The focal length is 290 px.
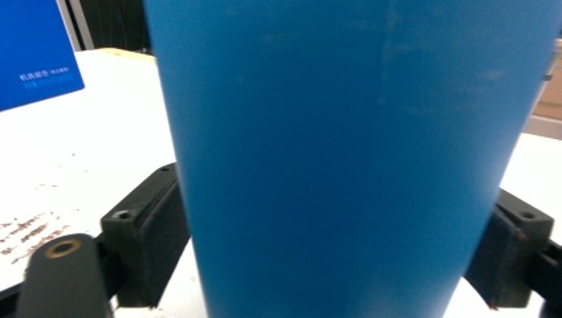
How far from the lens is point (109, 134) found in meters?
0.260

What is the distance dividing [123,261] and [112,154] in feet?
0.642

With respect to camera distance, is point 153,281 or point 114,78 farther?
point 114,78

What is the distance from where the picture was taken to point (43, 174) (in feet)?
0.686

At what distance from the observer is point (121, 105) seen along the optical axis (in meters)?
0.317

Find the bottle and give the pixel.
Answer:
(345, 159)

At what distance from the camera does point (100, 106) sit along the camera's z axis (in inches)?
12.38

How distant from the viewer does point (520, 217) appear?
6.7 cm

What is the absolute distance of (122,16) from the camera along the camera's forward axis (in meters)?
1.695

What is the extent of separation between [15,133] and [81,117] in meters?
0.053

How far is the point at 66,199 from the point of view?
0.609 feet

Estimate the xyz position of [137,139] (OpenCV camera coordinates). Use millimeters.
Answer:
(-126, -16, 253)

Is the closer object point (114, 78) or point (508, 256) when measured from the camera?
point (508, 256)

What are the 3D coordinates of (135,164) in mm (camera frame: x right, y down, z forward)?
(-111, 5, 220)

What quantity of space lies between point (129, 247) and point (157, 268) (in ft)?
0.034

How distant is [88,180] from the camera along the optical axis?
0.665ft

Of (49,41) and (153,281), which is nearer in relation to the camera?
(153,281)
